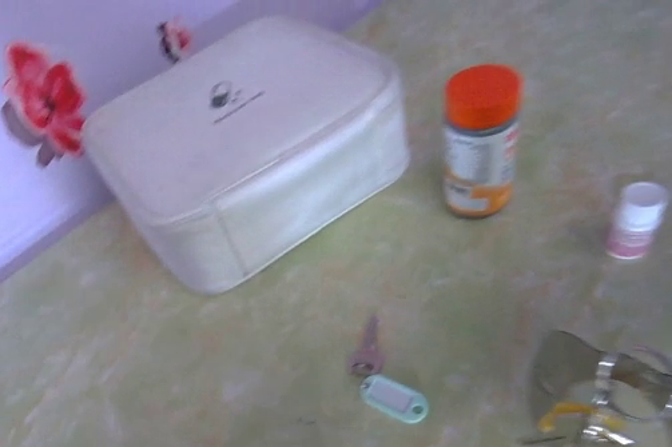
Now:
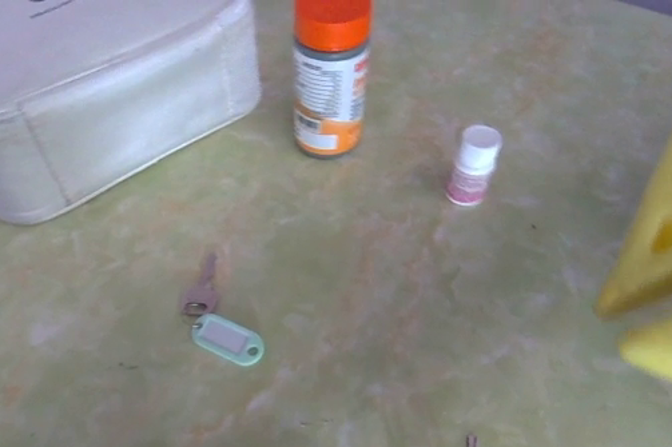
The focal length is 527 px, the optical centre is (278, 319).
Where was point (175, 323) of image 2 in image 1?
[345, 382]
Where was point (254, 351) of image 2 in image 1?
[419, 410]
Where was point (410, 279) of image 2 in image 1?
[571, 338]
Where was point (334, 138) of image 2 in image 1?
[485, 200]
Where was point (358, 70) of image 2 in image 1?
[508, 140]
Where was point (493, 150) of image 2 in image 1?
[658, 206]
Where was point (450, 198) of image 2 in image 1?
[610, 252]
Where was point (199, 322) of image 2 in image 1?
[367, 382]
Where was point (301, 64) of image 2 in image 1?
[452, 141]
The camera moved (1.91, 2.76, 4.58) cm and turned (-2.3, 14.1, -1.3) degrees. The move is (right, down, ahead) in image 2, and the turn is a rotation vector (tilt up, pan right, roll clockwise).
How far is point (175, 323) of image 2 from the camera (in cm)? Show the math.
In image 1: (345, 382)
Lens distortion: small
Corrected for the turn = (345, 382) rotated by (2.3, -14.1, 1.3) degrees = (213, 361)
Shift in x = 213 − 175 = 38 px
Pixels from centre = 213 − 278 = -65 px
Depth = (focal length × move right − pixels from centre × move ahead) / shift = (527 × 1.91 − (-65) × 4.58) / 38 = (1006.57 − (-297.7)) / 38 = 1304.27 / 38 = 34.3 cm
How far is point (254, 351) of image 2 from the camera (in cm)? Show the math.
In image 1: (419, 410)
Lens distortion: small
Corrected for the turn = (419, 410) rotated by (2.3, -14.1, 1.3) degrees = (284, 387)
Shift in y = 387 − 351 = 36 px
Pixels from centre = 387 − 319 = 68 px
Depth = (focal length × move down − pixels from centre × move ahead) / shift = (527 × 2.76 − 68 × 4.58) / 36 = (1454.52 − 311.44) / 36 = 1143.08 / 36 = 31.8 cm
